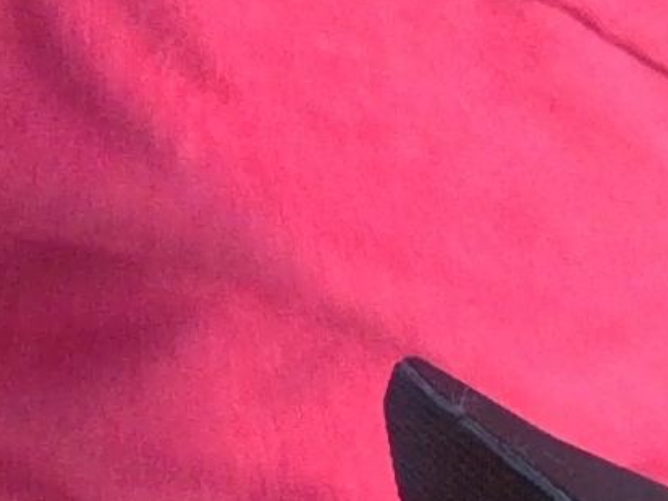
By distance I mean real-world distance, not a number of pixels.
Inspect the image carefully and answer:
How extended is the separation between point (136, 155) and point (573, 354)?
10.0cm

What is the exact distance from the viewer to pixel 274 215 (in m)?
0.187

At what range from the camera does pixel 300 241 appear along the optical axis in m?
0.190

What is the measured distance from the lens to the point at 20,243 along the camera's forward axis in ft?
0.550

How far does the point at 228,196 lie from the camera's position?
182 millimetres

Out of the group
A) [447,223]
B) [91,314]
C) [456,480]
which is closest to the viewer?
[456,480]

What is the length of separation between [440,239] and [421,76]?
31 mm

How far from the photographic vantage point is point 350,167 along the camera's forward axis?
0.627ft

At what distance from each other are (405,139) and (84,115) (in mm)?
59

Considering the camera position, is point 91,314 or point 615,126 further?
point 615,126

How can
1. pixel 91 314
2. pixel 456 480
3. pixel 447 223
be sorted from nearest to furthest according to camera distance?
pixel 456 480
pixel 91 314
pixel 447 223

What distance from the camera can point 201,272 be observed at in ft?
0.599

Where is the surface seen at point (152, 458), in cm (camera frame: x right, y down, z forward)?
(-3.3, 3.8, 18.7)

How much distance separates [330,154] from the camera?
0.189 meters

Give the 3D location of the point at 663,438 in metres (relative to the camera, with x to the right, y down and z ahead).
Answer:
(0.067, 0.040, 0.237)

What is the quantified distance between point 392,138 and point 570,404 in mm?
70

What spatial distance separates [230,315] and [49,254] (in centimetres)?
3.5

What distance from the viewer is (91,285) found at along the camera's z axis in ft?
0.573

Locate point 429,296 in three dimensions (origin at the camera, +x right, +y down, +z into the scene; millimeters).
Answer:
(17, 9, 204)

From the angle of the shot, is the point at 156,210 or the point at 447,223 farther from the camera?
the point at 447,223

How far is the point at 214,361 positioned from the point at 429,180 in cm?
5.1

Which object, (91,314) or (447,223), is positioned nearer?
(91,314)

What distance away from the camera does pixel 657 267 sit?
8.87 inches
